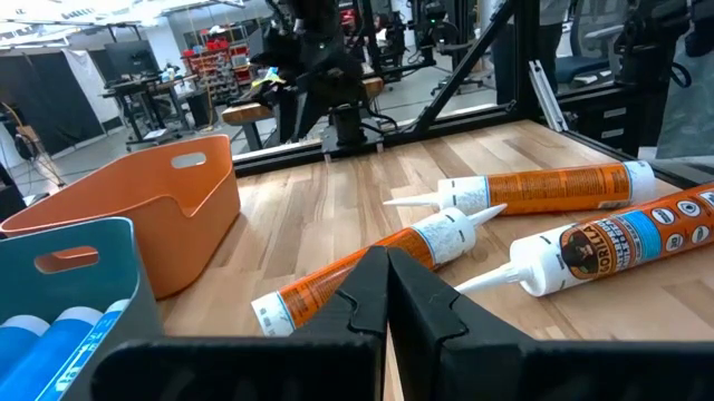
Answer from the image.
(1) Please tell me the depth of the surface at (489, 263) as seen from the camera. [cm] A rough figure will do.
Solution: 37
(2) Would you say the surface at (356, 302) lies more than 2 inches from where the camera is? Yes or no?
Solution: Yes
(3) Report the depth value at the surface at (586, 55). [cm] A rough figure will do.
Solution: 260
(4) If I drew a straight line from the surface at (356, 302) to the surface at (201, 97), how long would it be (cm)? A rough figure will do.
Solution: 446
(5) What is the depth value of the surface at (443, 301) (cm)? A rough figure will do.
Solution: 7
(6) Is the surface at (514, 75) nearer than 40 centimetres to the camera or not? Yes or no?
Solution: No
